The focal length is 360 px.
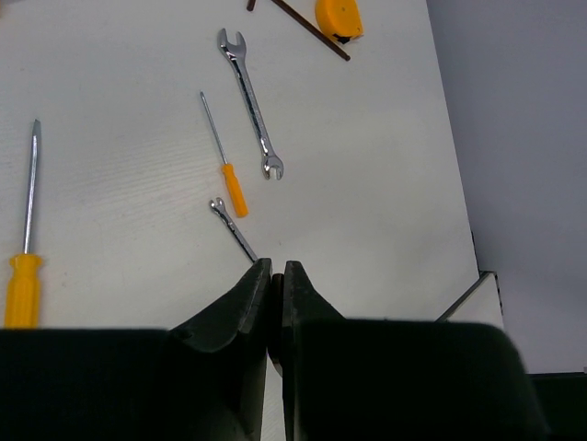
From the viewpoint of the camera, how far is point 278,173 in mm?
372

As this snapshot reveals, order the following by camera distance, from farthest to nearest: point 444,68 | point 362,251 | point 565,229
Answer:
1. point 444,68
2. point 565,229
3. point 362,251

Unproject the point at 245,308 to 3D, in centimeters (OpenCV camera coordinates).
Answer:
(-1.3, 2.3, 9.3)

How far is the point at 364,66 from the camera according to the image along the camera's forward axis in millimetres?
467

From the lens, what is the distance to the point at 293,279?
116 millimetres

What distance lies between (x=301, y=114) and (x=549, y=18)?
0.409m

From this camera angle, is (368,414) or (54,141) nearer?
(368,414)

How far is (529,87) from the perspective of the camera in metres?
0.554

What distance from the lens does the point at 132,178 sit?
0.932 feet

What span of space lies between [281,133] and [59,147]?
0.204 m

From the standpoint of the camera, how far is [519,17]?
0.536 m

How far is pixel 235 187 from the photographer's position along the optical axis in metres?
0.333

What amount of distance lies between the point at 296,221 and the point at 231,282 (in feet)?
0.323

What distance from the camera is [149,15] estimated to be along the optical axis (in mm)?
296

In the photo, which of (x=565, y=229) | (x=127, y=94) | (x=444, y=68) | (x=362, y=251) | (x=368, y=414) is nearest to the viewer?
(x=368, y=414)

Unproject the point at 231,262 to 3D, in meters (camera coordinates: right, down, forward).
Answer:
(-0.058, 0.040, 0.337)

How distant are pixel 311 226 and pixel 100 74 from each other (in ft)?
0.792

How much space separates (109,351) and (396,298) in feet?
1.628

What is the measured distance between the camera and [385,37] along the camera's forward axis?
497mm

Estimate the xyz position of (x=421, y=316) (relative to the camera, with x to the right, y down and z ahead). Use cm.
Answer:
(19.0, 14.2, 53.0)

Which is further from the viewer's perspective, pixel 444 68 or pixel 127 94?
pixel 444 68

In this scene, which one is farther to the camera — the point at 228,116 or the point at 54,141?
the point at 228,116

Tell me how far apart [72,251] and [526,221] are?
67.1 centimetres
